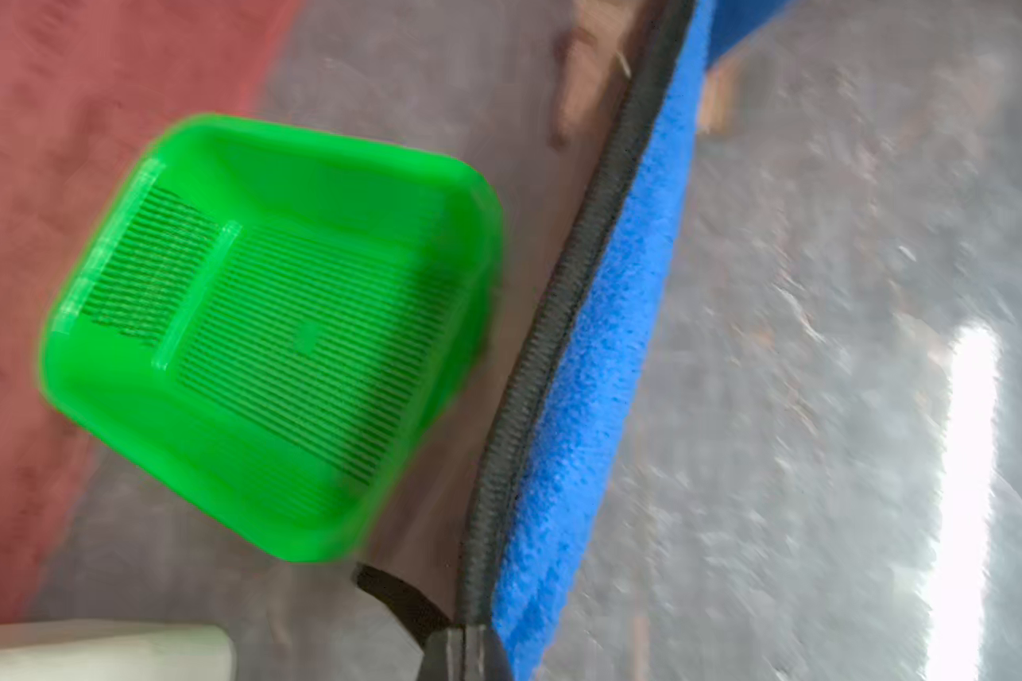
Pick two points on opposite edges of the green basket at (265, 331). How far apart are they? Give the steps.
True size ~ 27.0 cm
Edge pixels: (164, 481), (384, 143)
Apparent size = sqrt((384 - 164)**2 + (481 - 143)**2) = 403 px
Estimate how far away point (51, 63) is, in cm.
47.0
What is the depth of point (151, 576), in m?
0.457
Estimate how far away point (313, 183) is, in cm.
46.9
